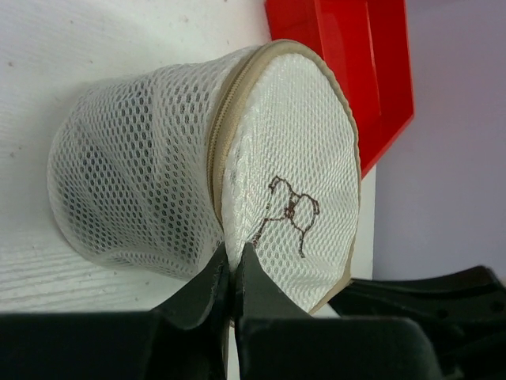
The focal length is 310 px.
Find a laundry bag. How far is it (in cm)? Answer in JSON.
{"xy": [176, 160], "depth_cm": 13.7}
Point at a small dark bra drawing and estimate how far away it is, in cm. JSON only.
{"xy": [287, 214], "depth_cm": 16.2}
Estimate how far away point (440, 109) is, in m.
0.720
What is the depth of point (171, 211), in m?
0.151
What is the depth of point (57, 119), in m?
0.218
